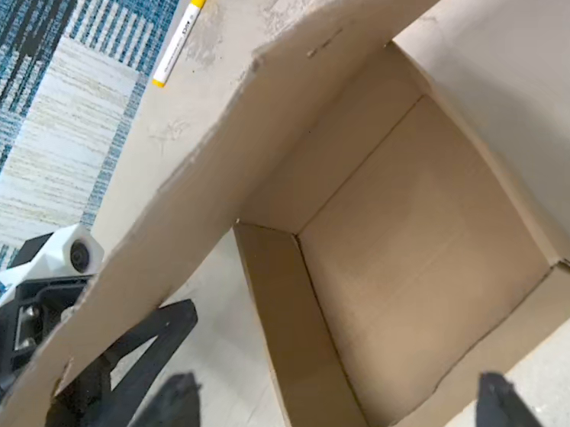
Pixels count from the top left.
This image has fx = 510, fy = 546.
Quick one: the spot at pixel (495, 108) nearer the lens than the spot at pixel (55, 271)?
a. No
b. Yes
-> b. Yes
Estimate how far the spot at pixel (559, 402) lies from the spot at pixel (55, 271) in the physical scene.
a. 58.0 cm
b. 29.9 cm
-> b. 29.9 cm
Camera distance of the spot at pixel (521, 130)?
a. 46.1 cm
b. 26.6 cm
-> b. 26.6 cm
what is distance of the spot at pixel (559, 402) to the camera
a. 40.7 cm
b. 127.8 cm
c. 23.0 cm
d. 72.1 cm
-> c. 23.0 cm
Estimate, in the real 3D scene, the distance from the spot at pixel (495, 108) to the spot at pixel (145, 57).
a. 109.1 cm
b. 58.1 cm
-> b. 58.1 cm
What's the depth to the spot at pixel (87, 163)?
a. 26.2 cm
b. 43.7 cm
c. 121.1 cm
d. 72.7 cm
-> d. 72.7 cm
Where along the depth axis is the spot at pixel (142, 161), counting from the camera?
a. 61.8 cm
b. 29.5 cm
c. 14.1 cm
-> a. 61.8 cm
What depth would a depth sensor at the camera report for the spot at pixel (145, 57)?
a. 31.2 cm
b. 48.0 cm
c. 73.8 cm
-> c. 73.8 cm
